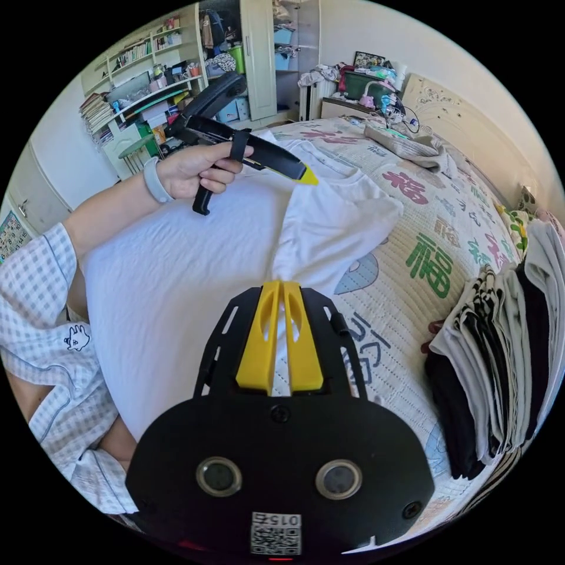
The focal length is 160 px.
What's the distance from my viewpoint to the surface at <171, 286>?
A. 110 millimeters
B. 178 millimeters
B. 178 millimeters
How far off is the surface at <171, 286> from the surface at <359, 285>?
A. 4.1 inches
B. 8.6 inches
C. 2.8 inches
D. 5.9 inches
B. 8.6 inches
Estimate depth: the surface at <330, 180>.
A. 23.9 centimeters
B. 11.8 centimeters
A. 23.9 centimeters
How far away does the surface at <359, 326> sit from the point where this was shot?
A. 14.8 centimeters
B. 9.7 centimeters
A. 14.8 centimeters
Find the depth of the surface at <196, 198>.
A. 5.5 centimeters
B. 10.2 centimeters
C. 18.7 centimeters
C. 18.7 centimeters
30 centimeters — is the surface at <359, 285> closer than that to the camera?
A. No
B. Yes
B. Yes
